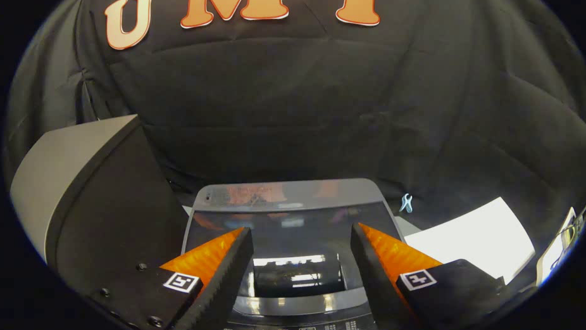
I want to know how far the small pale clip located at (405, 203) is from the camera. Answer in mm. Leave out the unit. 1146
If I'm looking through this camera, how far away is the spot at pixel (150, 162), in mm? Leave out the unit. 294
I'm checking: the spot at pixel (290, 123) further than 2000 mm from the camera? Return a boolean. false
distance from camera to the spot at pixel (329, 48), in mm? Leave out the unit. 612
Give the depth of the spot at pixel (384, 8) relative to the camera. Answer in mm. Leave out the unit. 481
Camera-to-spot at pixel (311, 102) range, in mm? Leave out the unit. 762
Work out how far the spot at pixel (188, 76) is from the camera's viewpoint. Answer in mm. Leave out the unit. 660
The spot at pixel (304, 56) closer than 1500 mm to the lens? Return a boolean. true
